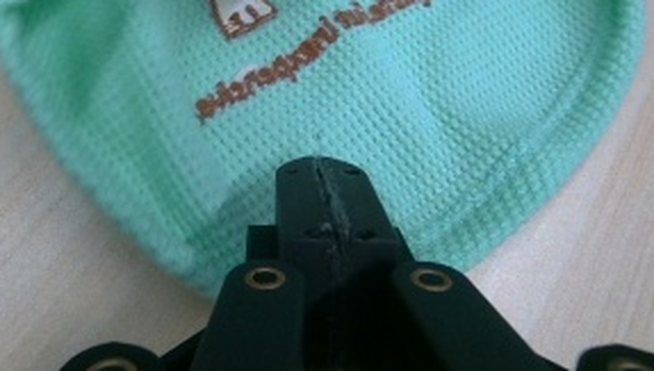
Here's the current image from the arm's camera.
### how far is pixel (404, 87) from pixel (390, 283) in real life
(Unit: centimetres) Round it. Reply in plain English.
About 5cm, straight-line.

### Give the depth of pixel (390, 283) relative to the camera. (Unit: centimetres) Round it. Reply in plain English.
It's 7cm away.

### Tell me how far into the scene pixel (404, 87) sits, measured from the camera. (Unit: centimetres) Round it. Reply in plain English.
About 11cm from the camera.

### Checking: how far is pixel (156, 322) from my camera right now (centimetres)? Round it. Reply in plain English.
I'd say 10cm.

